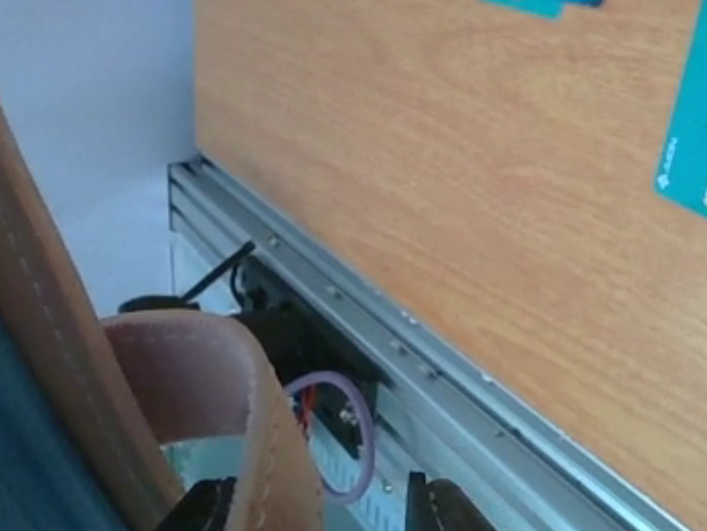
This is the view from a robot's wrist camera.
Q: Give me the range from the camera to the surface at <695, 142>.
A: 27.2 cm
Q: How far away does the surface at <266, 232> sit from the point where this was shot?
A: 63.6 cm
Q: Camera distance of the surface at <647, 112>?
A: 28.7 cm
